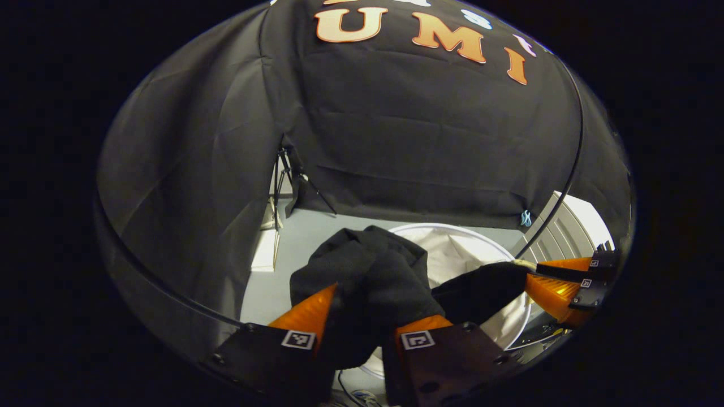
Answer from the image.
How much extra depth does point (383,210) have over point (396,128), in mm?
251 millimeters
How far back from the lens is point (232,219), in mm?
627 millimeters
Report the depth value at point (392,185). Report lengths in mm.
868 millimeters
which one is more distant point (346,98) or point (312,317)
point (346,98)
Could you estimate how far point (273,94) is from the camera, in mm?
607 millimeters
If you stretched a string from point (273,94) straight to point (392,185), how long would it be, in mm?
773 millimeters
